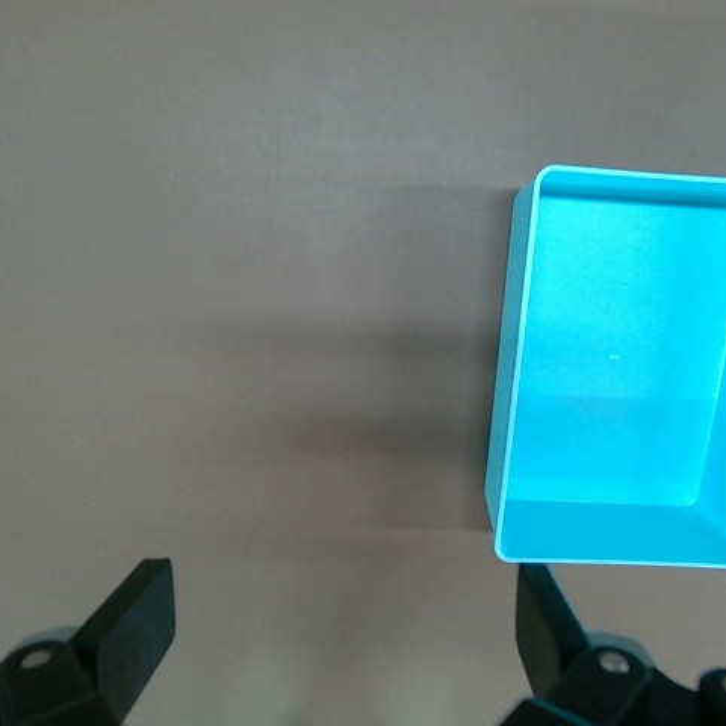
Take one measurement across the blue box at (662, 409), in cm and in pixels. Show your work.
Actual span ≈ 29.5 cm
Edges: (649, 565), (684, 176)
Span in the image = √((684 - 649)² + (565 - 176)²) = 391 px
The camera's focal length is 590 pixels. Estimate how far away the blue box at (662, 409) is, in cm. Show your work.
Distance from the camera = focal length × actual span / span in the image = 590 × 29.5 / 391 = 44.5 cm
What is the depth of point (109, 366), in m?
0.542
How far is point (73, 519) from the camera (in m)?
0.577
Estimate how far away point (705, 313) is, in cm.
52.9
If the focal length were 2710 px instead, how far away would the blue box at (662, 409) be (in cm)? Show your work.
Distance from the camera = focal length × actual span / span in the image = 2710 × 29.5 / 391 = 204.5 cm
